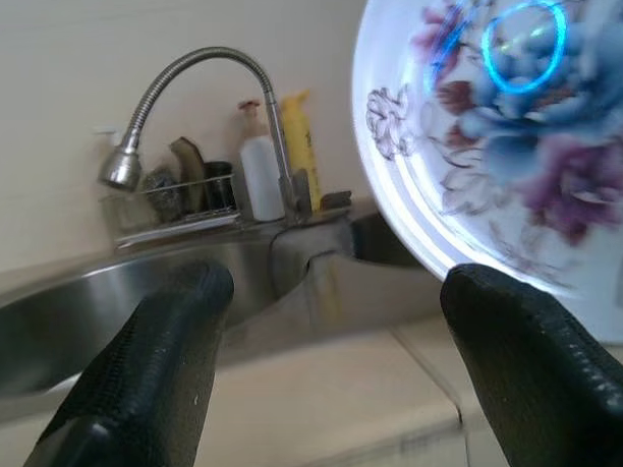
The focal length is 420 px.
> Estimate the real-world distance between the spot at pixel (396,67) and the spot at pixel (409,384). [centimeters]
15.1
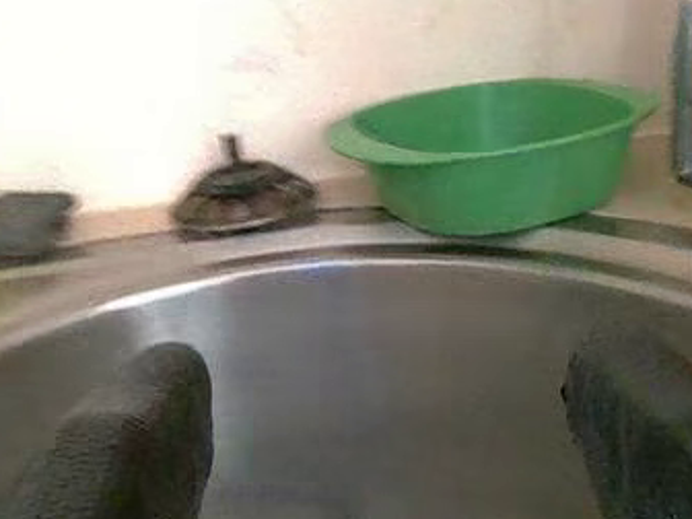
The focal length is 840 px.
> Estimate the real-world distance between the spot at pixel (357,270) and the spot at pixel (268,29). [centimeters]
15.4
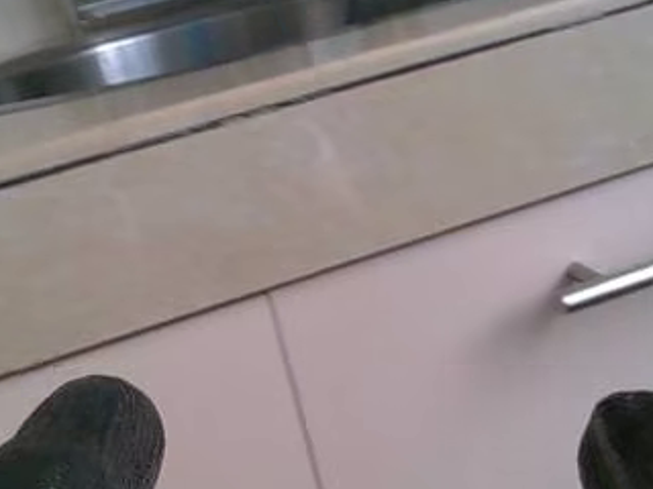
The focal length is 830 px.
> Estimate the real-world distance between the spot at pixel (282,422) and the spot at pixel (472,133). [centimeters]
15.7
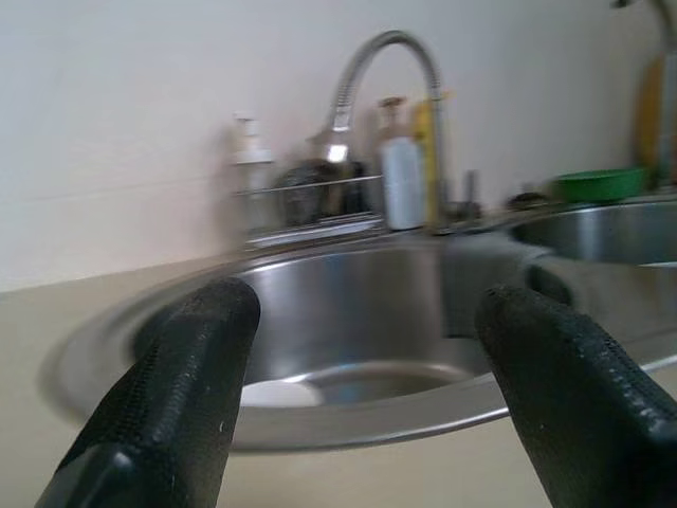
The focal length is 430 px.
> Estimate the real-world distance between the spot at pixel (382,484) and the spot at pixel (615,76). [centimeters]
97.6
